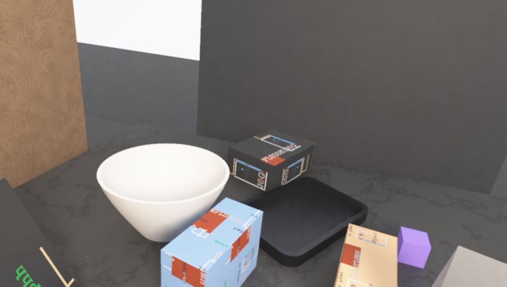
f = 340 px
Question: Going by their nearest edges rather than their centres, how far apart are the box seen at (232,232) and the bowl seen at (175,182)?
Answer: 0.011 meters.

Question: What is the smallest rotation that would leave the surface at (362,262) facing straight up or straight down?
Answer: 0°.

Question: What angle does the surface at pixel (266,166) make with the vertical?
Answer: 1°.

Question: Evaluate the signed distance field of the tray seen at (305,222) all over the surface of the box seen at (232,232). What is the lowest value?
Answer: 0.023 meters.

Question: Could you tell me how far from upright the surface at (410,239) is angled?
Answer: 89°.

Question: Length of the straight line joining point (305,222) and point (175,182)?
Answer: 0.173 meters.

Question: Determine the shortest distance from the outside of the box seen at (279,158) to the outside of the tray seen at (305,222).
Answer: 0.008 meters.

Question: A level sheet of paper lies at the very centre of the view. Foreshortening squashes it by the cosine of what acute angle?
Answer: 67°.

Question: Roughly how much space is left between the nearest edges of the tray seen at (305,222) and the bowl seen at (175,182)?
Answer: 0.031 meters.

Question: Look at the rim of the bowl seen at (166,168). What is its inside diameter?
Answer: 0.132 meters.

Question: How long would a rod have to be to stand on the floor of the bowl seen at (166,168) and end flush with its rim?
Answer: 0.071 meters.

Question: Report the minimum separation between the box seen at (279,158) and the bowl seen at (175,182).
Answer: 0.086 meters.

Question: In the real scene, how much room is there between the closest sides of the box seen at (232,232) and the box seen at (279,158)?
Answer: 0.141 meters.

